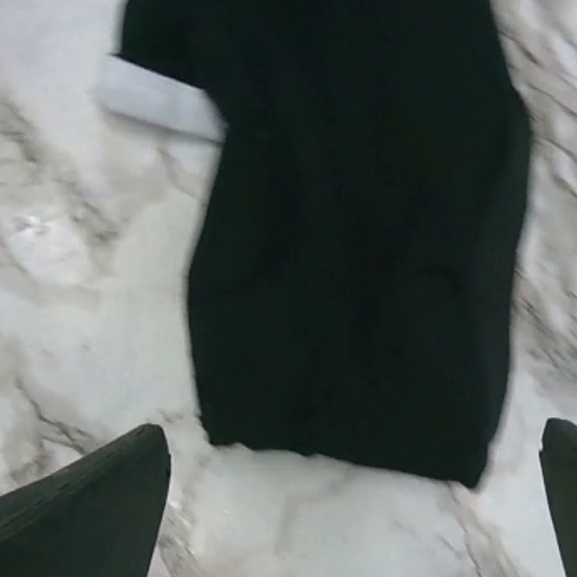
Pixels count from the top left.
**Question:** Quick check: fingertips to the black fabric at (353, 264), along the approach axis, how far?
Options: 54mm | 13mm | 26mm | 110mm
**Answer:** 110mm

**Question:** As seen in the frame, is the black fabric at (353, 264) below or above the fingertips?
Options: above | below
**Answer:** above

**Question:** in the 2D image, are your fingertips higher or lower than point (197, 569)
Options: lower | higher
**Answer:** higher

